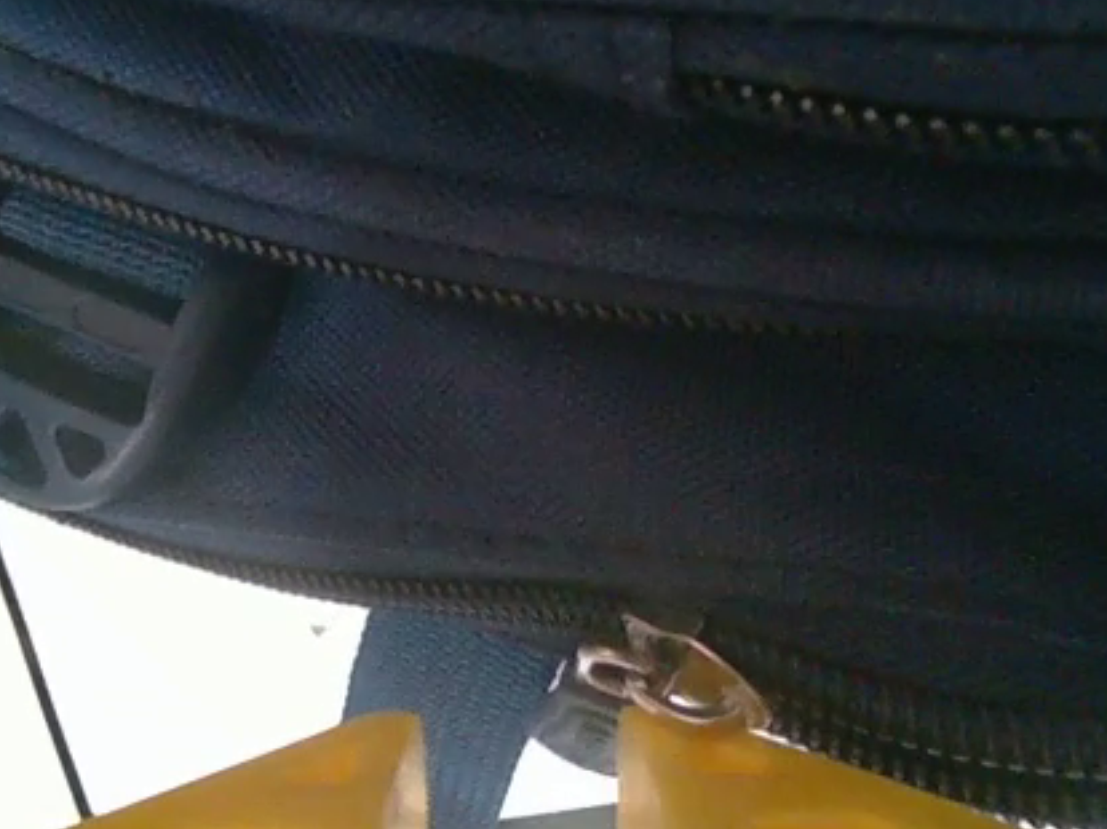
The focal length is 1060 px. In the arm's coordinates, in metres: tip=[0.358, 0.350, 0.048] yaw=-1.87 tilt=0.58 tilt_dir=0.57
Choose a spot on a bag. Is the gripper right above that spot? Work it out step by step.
Bag: pixel (223, 97)
Going straight down, the gripper lands at: (551, 736)
Gap right in the picture: about -0.015 m
Gap up in the picture: about 0.056 m
Picture right, in the arm's axes = (cos(yaw), sin(yaw)) = (cos(-1.87), sin(-1.87)) = (-0.295, -0.956)
Picture up, in the arm's axes = (-sin(yaw), cos(yaw)) = (0.956, -0.295)
Move = gap right * picture right + gap up * picture up = -0.015 * (-0.295, -0.956) + 0.056 * (0.956, -0.295) = (0.058, -0.002) m
Goal = tip + move = (0.358, 0.350) + (0.058, -0.002) = (0.416, 0.348) m
Length of the move = sqrt(0.058^2 + (-0.002)^2) = 0.058 m
Lined up (within 0.02 m)? 0.058 >= 0.02, so no
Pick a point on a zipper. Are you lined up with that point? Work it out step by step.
Zipper: pixel (902, 129)
Going straight down, the gripper lands at: (551, 736)
Gap right in the picture: about 0.031 m
Gap up in the picture: about 0.051 m
Picture right, in the arm's axes = (cos(yaw), sin(yaw)) = (cos(-1.87), sin(-1.87)) = (-0.295, -0.956)
Picture up, in the arm's axes = (-sin(yaw), cos(yaw)) = (0.956, -0.295)
Move = gap right * picture right + gap up * picture up = 0.031 * (-0.295, -0.956) + 0.051 * (0.956, -0.295) = (0.040, -0.045) m
Goal = tip + move = (0.358, 0.350) + (0.040, -0.045) = (0.398, 0.305) m
Length of the move = sqrt(0.040^2 + (-0.045)^2) = 0.060 m
Lined up (within 0.02 m)? 0.060 >= 0.02, so no
